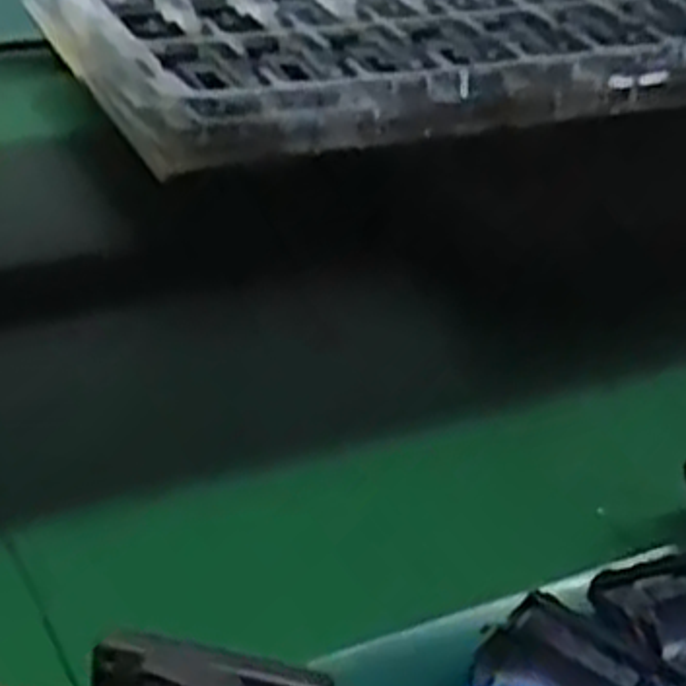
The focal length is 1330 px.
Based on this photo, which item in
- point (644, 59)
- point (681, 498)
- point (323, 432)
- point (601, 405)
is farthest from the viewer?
point (644, 59)

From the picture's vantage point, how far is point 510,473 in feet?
2.206

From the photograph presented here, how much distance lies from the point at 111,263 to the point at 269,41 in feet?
0.668

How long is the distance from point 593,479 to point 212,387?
0.901ft

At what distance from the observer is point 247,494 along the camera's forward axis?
0.637 m

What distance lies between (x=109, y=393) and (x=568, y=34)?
0.422 metres

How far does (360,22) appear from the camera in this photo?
0.979 metres

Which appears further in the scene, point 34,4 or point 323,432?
point 34,4

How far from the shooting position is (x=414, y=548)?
0.652 meters

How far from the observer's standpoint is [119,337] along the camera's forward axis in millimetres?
840

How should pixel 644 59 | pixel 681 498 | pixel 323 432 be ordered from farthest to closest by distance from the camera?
pixel 644 59
pixel 323 432
pixel 681 498

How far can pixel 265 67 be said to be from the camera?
35.05 inches

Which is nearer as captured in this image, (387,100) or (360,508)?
(360,508)

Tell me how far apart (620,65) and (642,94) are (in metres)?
0.040

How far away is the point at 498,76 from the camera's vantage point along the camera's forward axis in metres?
0.901

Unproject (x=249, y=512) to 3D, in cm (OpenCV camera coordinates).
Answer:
(-4.5, 8.1, 63.6)

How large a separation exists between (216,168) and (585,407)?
254mm

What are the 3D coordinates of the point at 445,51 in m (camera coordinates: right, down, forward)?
(0.070, -0.198, 0.936)

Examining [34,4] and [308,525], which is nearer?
[308,525]

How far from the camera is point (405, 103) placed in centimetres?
86.8

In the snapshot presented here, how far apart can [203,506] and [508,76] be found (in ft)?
1.366

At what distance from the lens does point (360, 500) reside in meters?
0.655

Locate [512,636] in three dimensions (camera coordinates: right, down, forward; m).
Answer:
(0.064, 0.111, 0.498)
